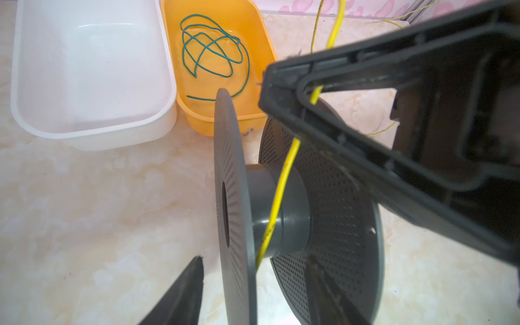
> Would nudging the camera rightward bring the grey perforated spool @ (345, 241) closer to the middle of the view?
yes
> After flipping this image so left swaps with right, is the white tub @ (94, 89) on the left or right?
right
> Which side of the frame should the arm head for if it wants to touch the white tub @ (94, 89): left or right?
left
